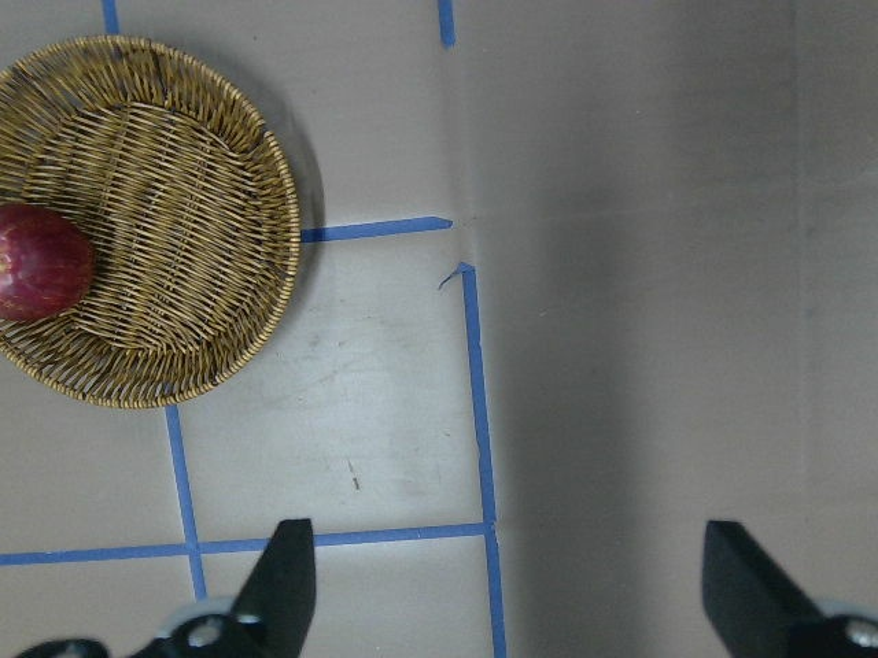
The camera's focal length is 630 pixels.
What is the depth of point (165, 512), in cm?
50.3
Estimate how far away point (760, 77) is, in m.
0.438
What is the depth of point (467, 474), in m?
0.488
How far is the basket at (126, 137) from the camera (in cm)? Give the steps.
Actual size ≈ 24.8 cm
Opposite edges: (150, 41), (150, 406)
Apparent size = 406 - 41 = 365 px
Distance = focal length * actual size / apparent size = 630 * 24.8 / 365 = 42.8 cm
